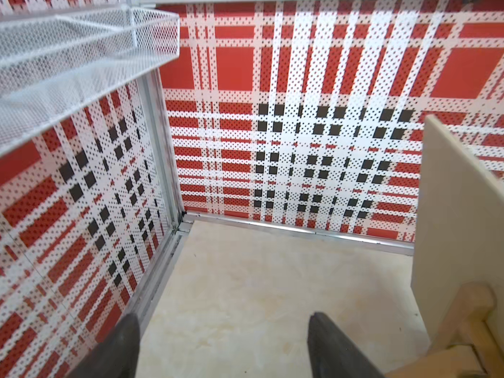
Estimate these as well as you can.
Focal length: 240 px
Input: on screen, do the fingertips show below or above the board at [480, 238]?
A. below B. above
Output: A
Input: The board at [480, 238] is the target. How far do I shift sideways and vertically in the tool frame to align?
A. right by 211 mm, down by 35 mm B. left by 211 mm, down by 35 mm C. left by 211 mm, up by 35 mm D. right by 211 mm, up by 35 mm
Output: A
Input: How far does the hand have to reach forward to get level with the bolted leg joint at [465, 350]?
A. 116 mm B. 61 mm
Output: B
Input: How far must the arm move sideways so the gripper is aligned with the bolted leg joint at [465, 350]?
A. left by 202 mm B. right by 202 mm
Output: B
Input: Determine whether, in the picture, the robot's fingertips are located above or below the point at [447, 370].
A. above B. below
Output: A
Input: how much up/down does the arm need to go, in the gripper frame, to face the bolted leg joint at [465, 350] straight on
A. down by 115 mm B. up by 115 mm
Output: A
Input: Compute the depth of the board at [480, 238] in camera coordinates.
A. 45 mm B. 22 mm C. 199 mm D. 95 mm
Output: C
